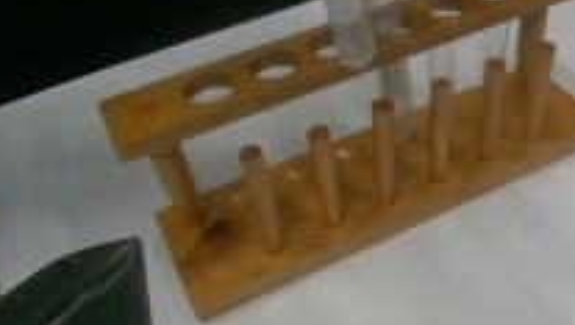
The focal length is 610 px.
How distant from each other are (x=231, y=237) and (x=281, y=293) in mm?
37

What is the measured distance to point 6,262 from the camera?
334 millimetres

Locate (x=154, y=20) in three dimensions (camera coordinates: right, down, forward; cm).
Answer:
(-19.4, -21.0, 98.0)

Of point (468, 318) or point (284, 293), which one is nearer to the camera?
point (468, 318)

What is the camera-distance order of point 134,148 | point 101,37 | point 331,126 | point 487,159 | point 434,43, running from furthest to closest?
1. point 101,37
2. point 331,126
3. point 487,159
4. point 434,43
5. point 134,148

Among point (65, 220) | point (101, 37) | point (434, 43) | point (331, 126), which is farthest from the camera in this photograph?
point (101, 37)

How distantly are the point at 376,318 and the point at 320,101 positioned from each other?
170 millimetres

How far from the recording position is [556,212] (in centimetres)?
29.2

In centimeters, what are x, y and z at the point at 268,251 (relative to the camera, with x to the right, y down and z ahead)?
(-0.8, 4.2, 28.5)

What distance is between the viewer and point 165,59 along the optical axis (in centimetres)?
46.2

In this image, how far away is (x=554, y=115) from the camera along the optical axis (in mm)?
325

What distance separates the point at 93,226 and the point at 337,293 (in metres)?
0.144

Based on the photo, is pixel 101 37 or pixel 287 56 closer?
pixel 287 56

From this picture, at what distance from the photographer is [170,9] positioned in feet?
3.191

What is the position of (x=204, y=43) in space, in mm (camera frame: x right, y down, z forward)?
(-59, -87, 473)

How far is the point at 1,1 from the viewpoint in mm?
917

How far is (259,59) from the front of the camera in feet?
0.927

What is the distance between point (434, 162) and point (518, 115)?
7.1 cm

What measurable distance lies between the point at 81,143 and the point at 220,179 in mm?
103

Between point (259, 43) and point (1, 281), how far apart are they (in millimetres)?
237

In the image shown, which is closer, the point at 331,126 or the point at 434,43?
the point at 434,43

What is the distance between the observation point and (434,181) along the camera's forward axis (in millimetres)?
303

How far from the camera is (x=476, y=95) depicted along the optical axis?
0.350m
